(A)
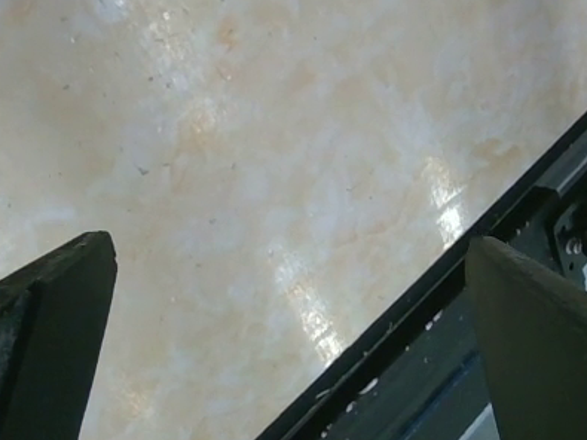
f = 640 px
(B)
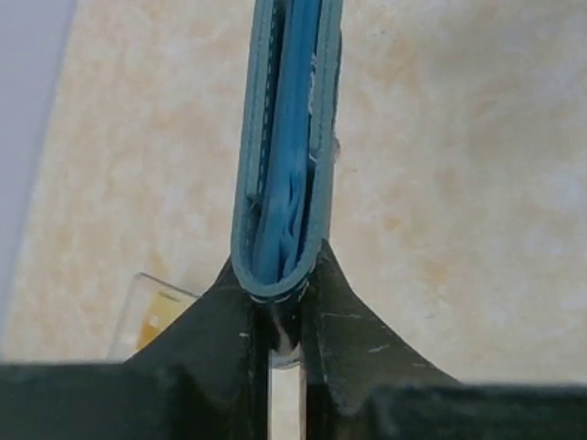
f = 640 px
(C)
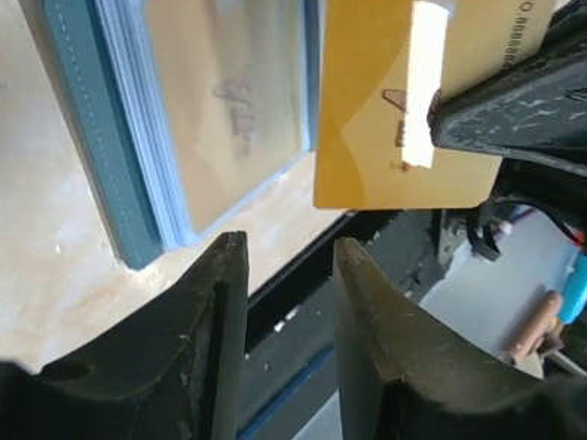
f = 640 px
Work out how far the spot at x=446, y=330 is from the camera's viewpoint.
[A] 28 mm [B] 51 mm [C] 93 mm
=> [C]
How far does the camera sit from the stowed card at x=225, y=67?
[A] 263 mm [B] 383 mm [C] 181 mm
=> [C]
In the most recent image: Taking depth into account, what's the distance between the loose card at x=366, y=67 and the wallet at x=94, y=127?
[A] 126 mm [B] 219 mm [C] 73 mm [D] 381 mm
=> [C]
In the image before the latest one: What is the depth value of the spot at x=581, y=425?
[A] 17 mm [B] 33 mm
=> [B]
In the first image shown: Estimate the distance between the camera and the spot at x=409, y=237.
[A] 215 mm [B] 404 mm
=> [B]
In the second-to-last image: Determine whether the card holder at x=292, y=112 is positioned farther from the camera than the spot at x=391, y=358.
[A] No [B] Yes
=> [B]
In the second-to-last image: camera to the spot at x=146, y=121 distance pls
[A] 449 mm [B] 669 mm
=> [B]
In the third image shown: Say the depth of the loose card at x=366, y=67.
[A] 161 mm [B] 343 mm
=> [A]
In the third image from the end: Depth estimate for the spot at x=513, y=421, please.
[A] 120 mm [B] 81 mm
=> [A]
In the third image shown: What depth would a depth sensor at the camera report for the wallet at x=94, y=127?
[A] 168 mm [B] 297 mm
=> [A]
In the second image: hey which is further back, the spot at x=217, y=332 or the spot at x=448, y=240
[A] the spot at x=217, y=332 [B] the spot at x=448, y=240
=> [B]
